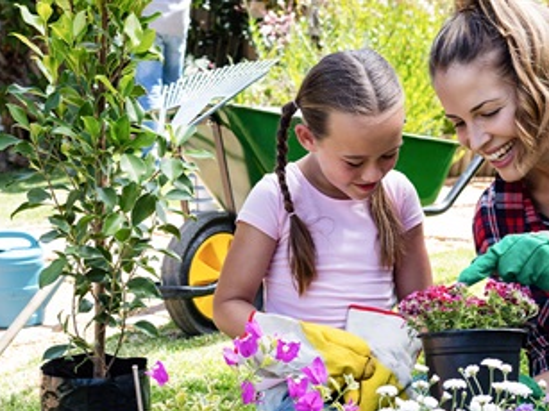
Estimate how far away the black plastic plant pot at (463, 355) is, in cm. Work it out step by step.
Edge pixels: (422, 346), (526, 336)
Physical span ≈ 14.2 cm
Span in pixels = √((526 - 422)² + (346 - 336)²) = 104 px
Focal length ≈ 1270 px
Depth = focal length × physical span / span in pixels = 1270 × 14.2 / 104 = 173.4 cm
